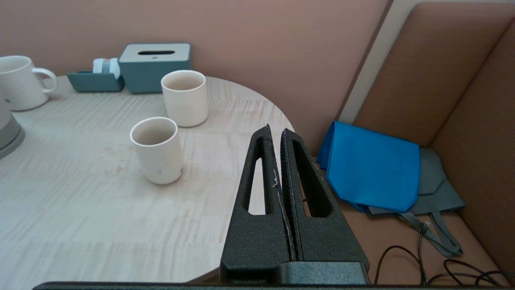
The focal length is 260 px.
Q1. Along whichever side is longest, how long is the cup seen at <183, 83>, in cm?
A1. Around 12.8cm

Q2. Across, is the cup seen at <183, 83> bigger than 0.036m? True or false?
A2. True

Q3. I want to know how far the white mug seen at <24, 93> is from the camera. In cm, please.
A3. Around 58.4cm

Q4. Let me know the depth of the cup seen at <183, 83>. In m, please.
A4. Around 0.589m

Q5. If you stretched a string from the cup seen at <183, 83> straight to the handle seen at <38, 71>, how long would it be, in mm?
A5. Around 340mm

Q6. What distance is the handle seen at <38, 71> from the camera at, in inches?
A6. Around 23.3in

